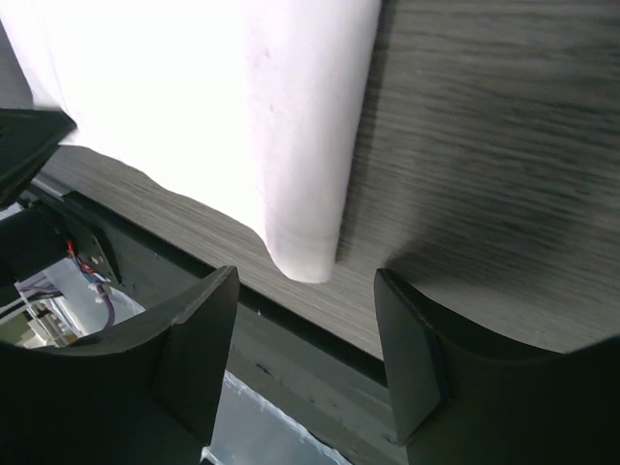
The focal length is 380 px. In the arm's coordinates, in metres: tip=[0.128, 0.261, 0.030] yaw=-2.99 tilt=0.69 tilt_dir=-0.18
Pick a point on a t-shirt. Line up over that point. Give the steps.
T-shirt: pixel (301, 247)
Spot straight below the gripper: (328, 256)
Error right in the image ≈ -0.011 m
Error up in the image ≈ 0.002 m
Image right, in the arm's axes = (cos(yaw), sin(yaw)) = (cos(-2.99), sin(-2.99)) = (-0.989, -0.151)
Image up, in the arm's axes = (-sin(yaw), cos(yaw)) = (0.151, -0.989)
Move = error right × image right + error up × image up = -0.011 × (-0.989, -0.151) + 0.002 × (0.151, -0.989) = (0.011, 0.000) m
Goal = tip + move = (0.128, 0.261) + (0.011, 0.000) = (0.139, 0.261) m
Length of the move = √(0.011² + 0.000²) = 0.011 m
Lined up before moving (within 0.02 m)? 0.011 < 0.02, so yes
